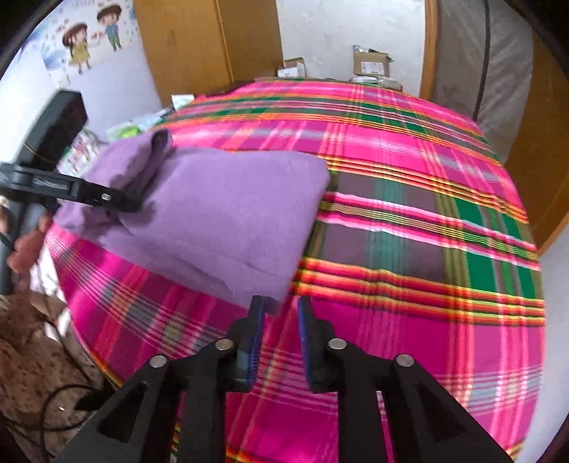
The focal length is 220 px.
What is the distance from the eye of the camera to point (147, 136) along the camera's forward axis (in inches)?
9.03

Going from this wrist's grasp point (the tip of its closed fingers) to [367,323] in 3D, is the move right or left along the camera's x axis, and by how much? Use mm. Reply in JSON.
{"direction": "right", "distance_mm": 53}

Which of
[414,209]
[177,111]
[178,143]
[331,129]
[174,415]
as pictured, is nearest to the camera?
[174,415]

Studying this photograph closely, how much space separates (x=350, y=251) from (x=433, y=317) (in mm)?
81

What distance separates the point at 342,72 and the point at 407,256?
146.8 cm

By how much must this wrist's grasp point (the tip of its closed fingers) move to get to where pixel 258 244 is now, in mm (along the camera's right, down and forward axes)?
(-18, -36, 16)

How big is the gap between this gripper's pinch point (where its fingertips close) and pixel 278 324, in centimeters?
1.6

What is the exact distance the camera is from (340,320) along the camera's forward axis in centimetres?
13.0

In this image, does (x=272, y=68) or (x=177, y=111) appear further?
(x=272, y=68)

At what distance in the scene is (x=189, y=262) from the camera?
0.493 ft

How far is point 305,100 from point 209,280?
39.7 centimetres

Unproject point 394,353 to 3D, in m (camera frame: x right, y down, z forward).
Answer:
(0.069, 0.068, 0.111)

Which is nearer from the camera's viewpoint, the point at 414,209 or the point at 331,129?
the point at 414,209

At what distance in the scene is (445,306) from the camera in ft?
0.400

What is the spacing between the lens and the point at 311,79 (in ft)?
1.646

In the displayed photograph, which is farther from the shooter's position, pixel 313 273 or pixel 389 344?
pixel 313 273

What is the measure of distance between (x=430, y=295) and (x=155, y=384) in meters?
0.168

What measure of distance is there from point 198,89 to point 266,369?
1467mm

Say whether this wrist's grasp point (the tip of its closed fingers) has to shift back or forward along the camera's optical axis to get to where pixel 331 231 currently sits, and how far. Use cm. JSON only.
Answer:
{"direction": "forward", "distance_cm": 4.3}

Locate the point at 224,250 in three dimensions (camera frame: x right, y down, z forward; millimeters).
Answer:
(-40, 4, 148)

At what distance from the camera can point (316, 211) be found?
160 millimetres

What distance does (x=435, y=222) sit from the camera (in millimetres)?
166

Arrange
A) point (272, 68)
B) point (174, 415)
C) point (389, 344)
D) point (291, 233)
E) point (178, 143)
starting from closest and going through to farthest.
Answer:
1. point (174, 415)
2. point (389, 344)
3. point (291, 233)
4. point (178, 143)
5. point (272, 68)

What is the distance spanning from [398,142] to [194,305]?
1.013ft

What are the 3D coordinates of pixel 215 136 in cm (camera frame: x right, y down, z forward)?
(-10.8, -17.1, 30.7)

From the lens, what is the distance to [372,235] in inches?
6.53

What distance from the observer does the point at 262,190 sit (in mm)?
163
